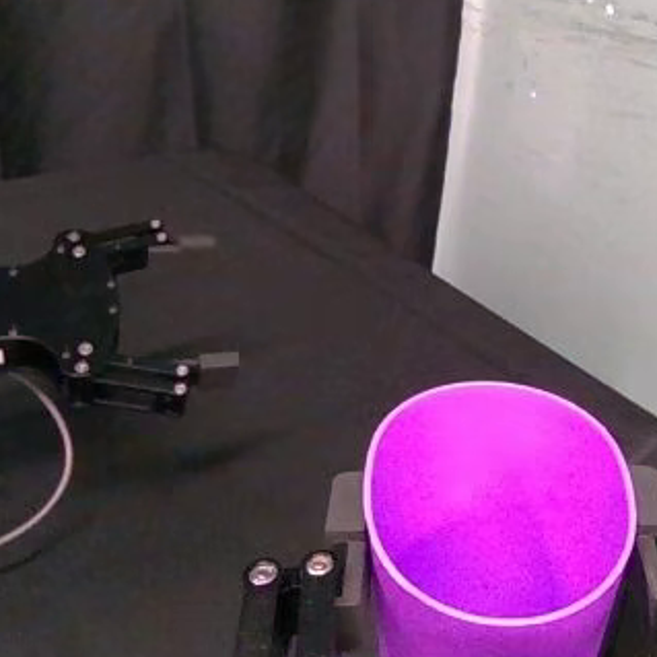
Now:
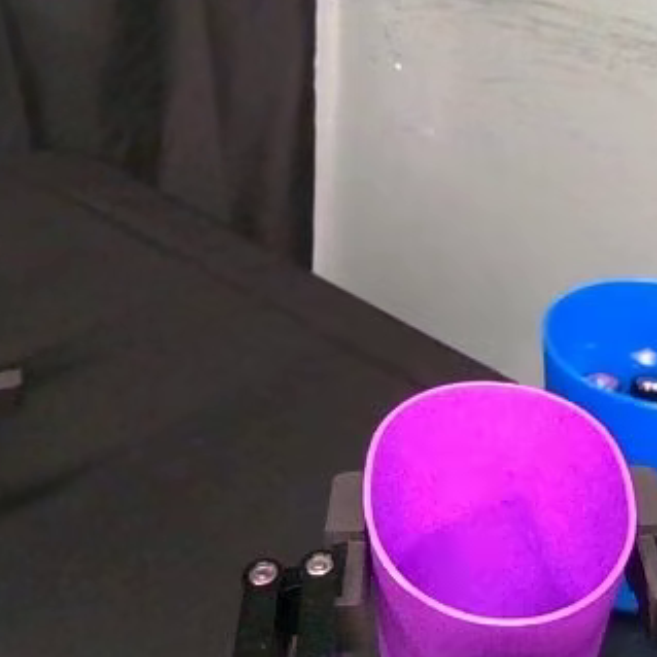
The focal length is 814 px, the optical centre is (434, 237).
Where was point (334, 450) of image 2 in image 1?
hidden
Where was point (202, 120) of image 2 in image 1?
[346, 130]
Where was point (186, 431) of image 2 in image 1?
[346, 417]
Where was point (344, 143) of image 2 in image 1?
[473, 160]
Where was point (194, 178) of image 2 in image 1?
[333, 183]
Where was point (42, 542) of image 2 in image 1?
[231, 498]
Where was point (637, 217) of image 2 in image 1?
out of view
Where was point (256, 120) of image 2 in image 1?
[395, 134]
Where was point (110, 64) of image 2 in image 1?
[272, 75]
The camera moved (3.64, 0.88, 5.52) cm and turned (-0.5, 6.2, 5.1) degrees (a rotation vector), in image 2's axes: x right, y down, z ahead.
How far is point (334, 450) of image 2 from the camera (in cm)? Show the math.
Match in image 1: hidden, so can't triangulate
Depth by eye ≈ 43.7 cm
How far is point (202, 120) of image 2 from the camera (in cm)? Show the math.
Match in image 1: (346, 130)
Lens distortion: small
Without the rotation = (346, 130) rotated by (0.5, -6.2, -5.1) degrees = (246, 133)
Parallax in x = 246 − 202 = 44 px
Pixels from centre = 246 − 434 = -188 px
Depth = (focal length × move right − pixels from centre × move ahead) / parallax = (814 × 3.64 − (-188) × 5.52) / 44 = (2962.96 − (-1037.76)) / 44 = 4000.72 / 44 = 90.9 cm
